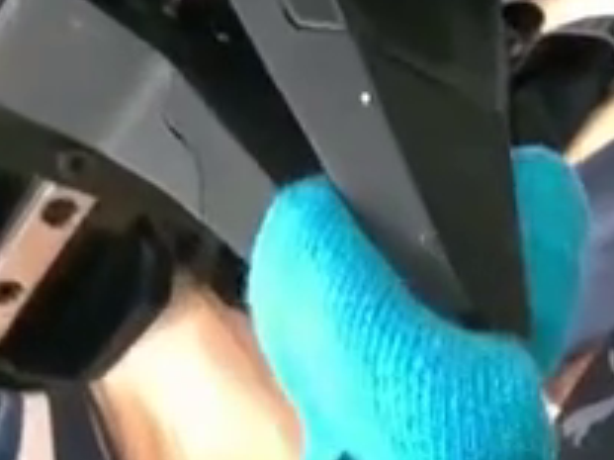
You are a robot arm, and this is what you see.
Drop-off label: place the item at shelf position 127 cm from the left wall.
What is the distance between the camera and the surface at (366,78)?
About 107 mm.

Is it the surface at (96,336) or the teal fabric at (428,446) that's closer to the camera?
The teal fabric at (428,446).

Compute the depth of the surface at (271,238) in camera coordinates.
About 105 mm.

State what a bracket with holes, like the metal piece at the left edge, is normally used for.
Fastening parts together with screws

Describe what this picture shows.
A blurry close-up shows bright blue knitted fabric around dark grey and black gripper-like parts, with a metal piece with holes at the left edge.

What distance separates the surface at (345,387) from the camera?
About 91 mm.

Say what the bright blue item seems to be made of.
It seems to be made of soft knitted fabric.

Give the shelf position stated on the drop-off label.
127 cm from the left wall

